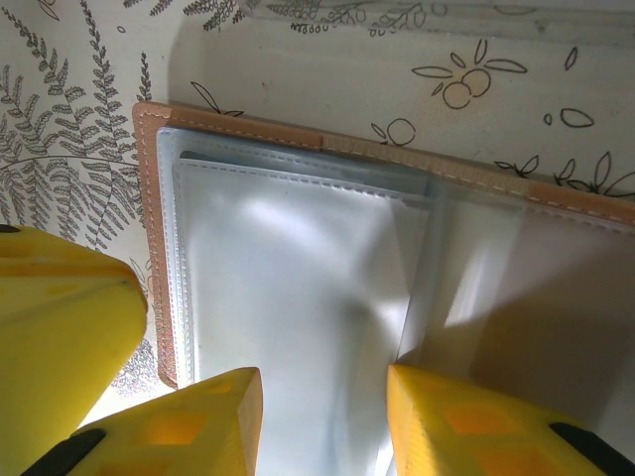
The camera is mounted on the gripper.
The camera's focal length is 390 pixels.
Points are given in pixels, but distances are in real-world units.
point <429, 187> to point <350, 383> dist ... 5.6 centimeters.
point <380, 373> depth (from camera) ... 9.6 centimeters.
more distant: point <350, 383> or point <434, 137> ... Point <350, 383>.
point <353, 184> distance to camera ... 8.1 centimeters.
point <353, 18> depth value ... 7.7 centimeters.
